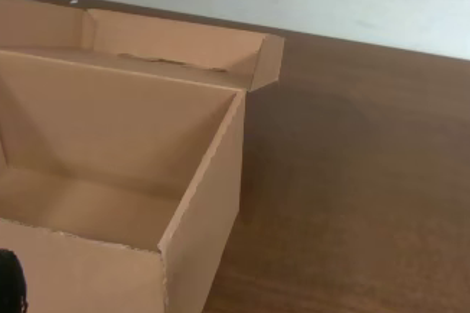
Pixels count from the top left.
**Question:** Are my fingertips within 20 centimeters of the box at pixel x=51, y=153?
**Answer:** No

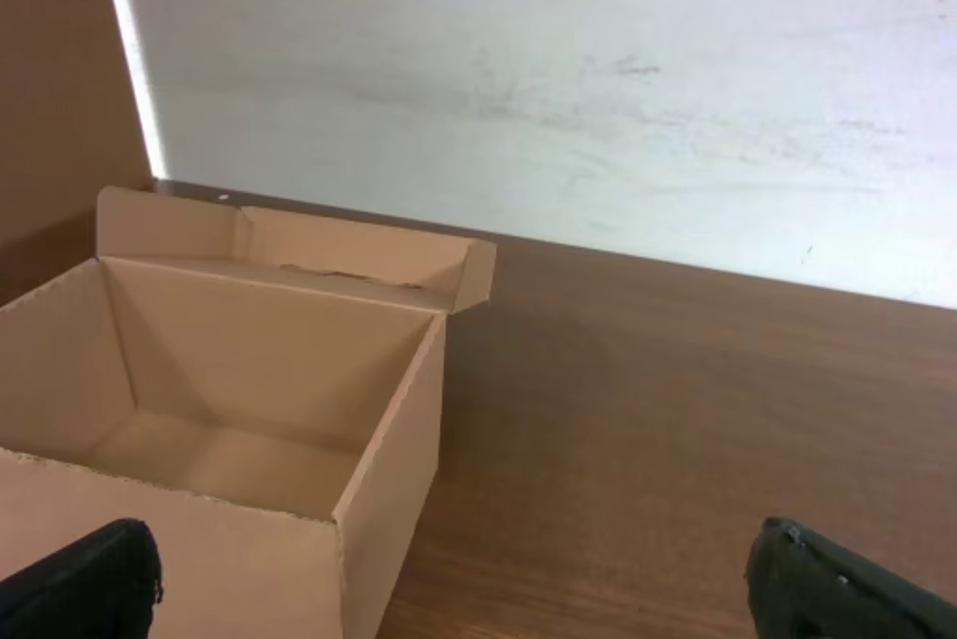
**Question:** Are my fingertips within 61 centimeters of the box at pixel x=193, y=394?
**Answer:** Yes

